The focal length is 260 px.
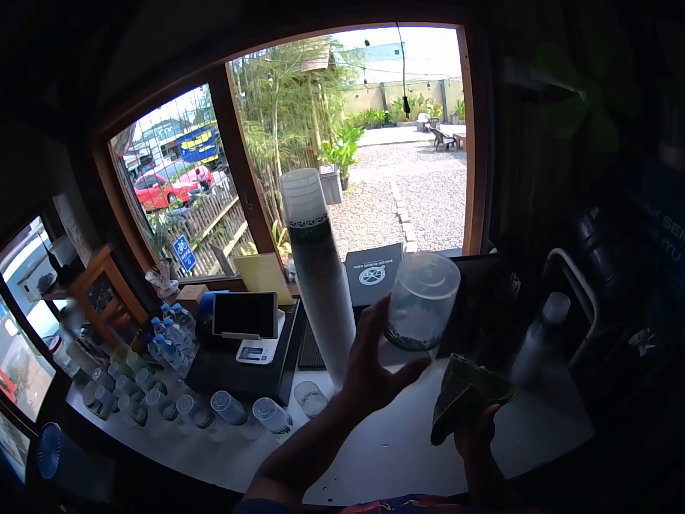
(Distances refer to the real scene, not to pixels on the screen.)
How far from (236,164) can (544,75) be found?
0.972 m

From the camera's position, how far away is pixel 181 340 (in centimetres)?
70.9

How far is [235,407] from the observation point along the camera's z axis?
547 mm

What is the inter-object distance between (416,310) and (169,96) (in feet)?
3.389

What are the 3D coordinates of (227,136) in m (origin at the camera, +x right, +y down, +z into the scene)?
(-0.376, -0.384, 0.730)

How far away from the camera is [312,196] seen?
358 millimetres

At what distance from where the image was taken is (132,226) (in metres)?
0.911

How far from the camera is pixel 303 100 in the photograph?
377.8 cm

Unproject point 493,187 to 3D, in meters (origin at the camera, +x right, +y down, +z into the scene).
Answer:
(0.451, -0.207, 0.679)

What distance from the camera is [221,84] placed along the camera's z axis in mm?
624

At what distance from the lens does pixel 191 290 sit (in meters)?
0.871

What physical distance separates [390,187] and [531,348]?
4721mm

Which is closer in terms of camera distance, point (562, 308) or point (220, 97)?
point (562, 308)

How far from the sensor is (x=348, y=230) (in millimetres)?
3816

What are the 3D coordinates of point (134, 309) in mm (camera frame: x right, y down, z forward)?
(-908, 235, 867)

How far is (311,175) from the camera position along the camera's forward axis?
1.132 feet

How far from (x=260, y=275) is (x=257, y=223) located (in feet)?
0.607

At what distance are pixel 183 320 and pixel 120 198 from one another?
69.5 centimetres

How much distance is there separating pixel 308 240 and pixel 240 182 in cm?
56.7
